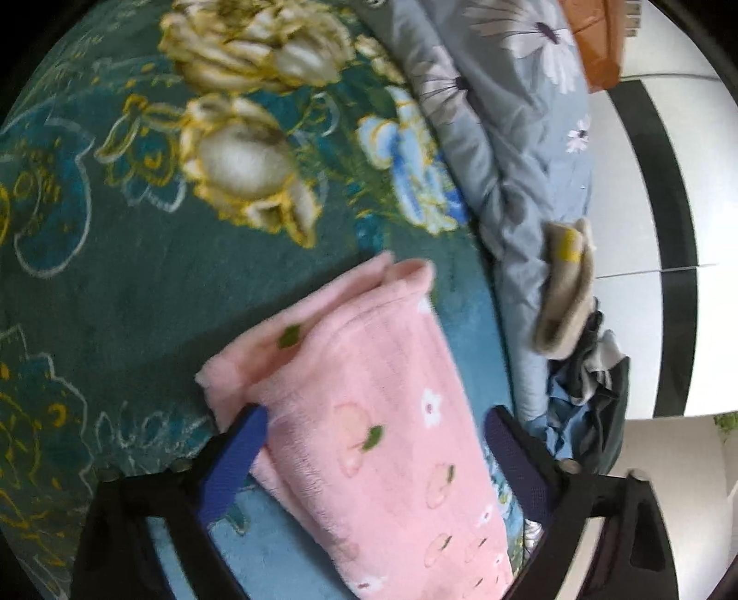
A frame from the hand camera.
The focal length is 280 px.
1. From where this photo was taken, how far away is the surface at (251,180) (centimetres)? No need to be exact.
Its depth is about 15 centimetres.
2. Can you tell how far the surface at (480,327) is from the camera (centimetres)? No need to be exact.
Close to 33 centimetres.
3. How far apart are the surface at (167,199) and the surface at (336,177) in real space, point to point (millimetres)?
Just about 126 millimetres.
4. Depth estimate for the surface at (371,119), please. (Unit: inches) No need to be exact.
Depth: 9 inches.
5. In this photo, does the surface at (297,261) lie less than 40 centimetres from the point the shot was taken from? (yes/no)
yes
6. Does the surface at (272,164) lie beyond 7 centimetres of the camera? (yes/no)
yes
